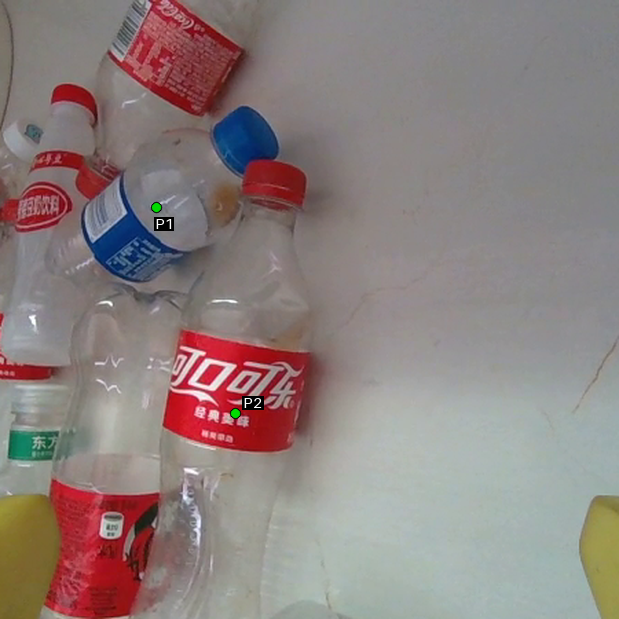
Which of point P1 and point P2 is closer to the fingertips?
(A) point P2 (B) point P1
A
